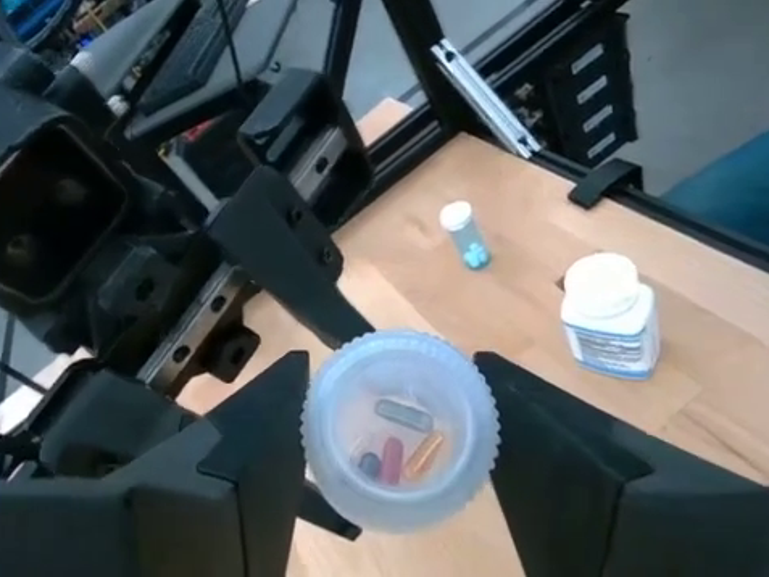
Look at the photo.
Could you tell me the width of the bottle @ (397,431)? 3.1 cm
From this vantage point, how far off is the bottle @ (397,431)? 8.0 cm
